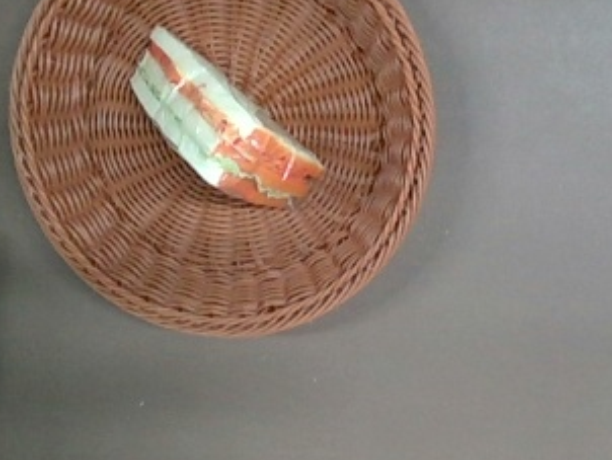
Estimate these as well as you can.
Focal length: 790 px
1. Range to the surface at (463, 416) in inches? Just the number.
24.4
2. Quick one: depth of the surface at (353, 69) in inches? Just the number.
22.9
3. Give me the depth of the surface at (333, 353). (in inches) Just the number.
24.6
